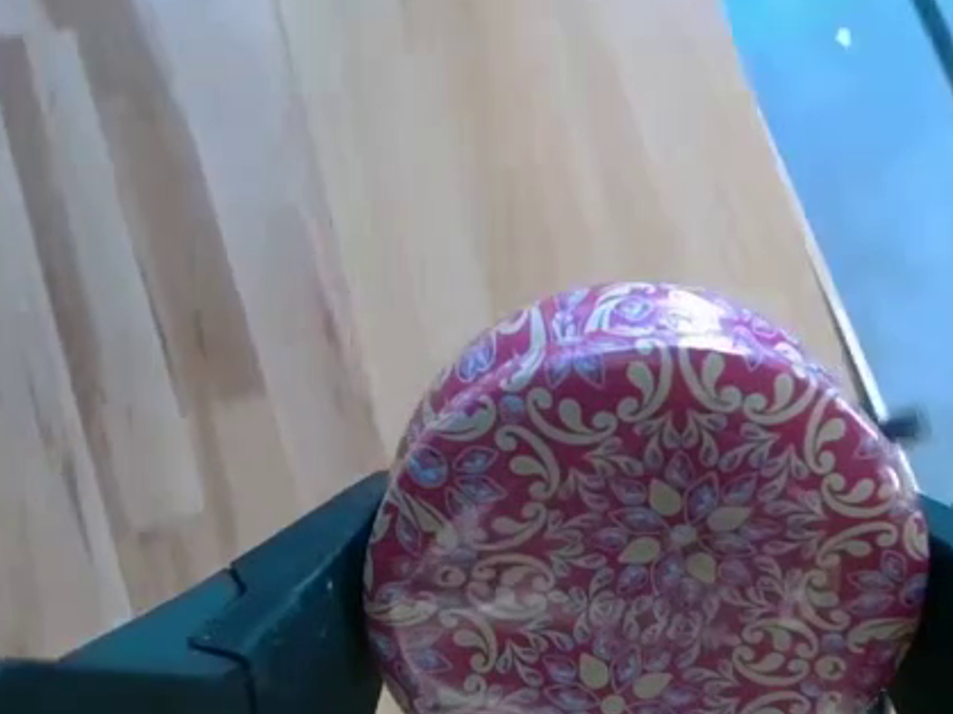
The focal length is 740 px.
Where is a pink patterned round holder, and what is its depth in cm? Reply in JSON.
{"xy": [649, 546], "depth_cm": 7.0}
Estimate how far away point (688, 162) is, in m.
0.313
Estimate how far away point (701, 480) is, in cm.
6.8
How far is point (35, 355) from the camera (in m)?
0.362
